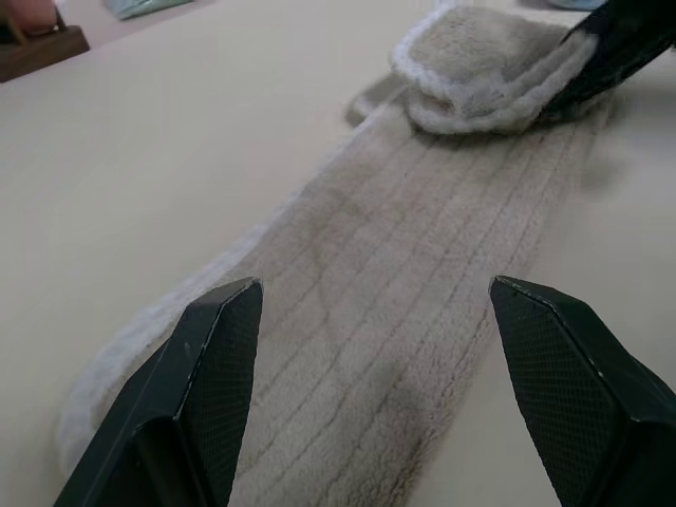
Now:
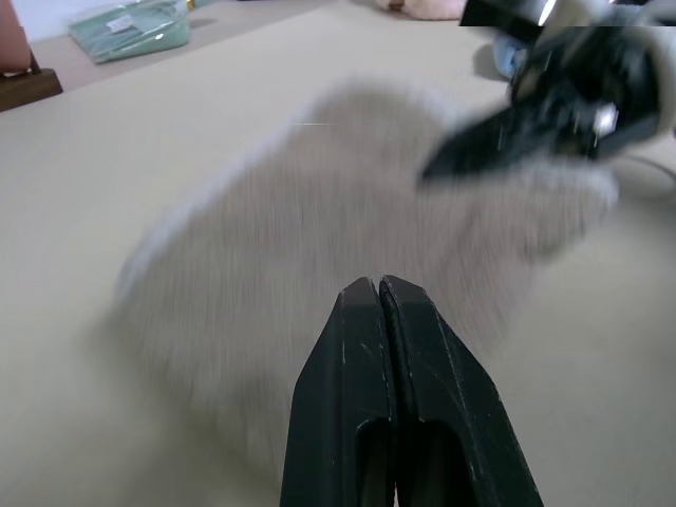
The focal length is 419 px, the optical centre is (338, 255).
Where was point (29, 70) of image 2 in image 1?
[55, 28]
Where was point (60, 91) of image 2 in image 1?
[87, 48]
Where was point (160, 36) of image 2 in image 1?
out of view
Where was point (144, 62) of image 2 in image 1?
[167, 16]
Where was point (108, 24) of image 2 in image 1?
out of view
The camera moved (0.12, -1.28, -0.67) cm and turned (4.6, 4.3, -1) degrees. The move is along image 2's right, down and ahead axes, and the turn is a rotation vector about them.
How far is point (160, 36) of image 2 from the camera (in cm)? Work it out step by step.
Match in image 1: out of view, so can't triangulate
Estimated depth ≈ 48.6 cm
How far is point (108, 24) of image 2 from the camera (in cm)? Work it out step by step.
Match in image 1: out of view, so can't triangulate
Estimated depth ≈ 50.8 cm
